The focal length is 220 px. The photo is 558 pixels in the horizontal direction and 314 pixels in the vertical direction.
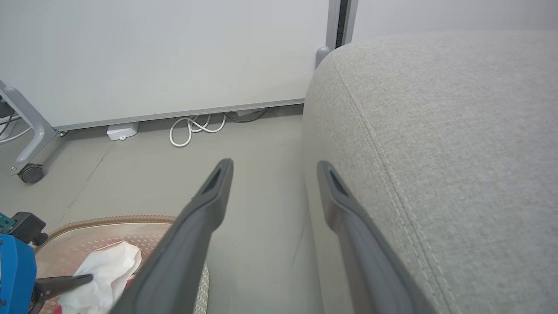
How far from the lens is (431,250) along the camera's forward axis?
0.396ft

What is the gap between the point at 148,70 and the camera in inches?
23.54

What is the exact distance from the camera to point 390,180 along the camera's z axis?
15.9 centimetres

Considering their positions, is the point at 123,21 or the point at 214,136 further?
the point at 214,136

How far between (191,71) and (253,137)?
269 mm

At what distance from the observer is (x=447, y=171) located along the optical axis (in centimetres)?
14.1

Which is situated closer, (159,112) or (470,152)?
(470,152)

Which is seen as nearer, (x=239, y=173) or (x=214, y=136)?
(x=239, y=173)

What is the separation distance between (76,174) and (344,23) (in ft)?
2.985

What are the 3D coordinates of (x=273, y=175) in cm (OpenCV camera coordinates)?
(-1.0, 5.8, 59.6)

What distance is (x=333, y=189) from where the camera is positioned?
0.083 meters

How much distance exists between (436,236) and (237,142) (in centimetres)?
62.5

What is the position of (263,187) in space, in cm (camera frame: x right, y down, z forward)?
(-3.8, 8.7, 57.0)

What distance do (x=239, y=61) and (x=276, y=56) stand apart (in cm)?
10.5

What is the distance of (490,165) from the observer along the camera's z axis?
0.134 m

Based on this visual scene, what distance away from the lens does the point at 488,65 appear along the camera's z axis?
8.31 inches

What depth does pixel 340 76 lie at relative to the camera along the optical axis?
282mm
